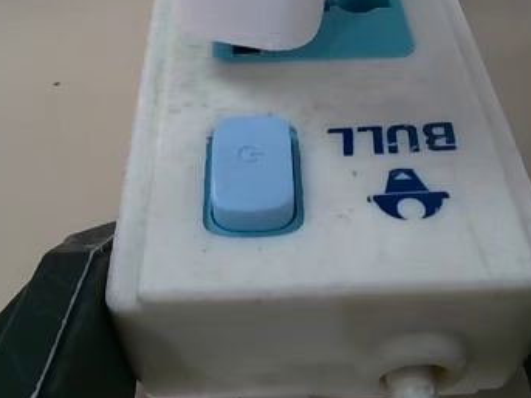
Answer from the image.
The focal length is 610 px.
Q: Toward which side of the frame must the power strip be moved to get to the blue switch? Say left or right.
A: left
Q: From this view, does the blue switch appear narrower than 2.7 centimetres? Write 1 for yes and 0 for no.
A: 1
